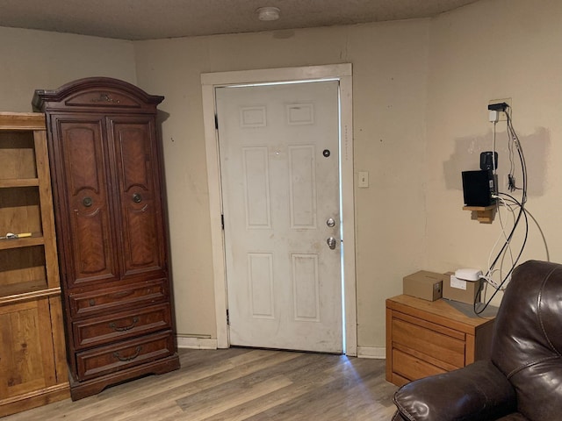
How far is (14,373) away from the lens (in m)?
2.51

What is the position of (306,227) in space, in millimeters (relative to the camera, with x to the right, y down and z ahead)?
(182, 125, 3070)

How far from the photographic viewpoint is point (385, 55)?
2.84 meters

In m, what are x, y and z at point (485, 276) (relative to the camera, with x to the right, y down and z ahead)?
(1.24, 0.40, 2.57)

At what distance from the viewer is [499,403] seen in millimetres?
1635

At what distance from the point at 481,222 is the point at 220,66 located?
6.73 ft

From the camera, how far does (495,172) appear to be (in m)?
2.47

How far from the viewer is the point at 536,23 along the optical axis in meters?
2.22

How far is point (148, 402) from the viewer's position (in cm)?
260

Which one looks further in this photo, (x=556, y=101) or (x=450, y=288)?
(x=450, y=288)

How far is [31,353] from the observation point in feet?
8.38

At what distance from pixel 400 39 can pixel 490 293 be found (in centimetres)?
173

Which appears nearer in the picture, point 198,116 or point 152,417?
point 152,417

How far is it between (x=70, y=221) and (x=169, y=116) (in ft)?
3.45

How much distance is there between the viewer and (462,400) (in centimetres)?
157

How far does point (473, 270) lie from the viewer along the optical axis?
256 cm

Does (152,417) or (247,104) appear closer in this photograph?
(152,417)

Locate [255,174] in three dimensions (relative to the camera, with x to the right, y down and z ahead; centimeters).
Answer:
(-19, -26, 311)

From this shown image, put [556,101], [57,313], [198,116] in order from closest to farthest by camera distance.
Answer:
[556,101], [57,313], [198,116]

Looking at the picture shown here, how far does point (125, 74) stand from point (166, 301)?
1.68 meters

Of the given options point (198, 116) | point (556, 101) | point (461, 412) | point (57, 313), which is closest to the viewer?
point (461, 412)

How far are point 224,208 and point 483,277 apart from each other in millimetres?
1819

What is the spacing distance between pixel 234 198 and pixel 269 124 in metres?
0.61
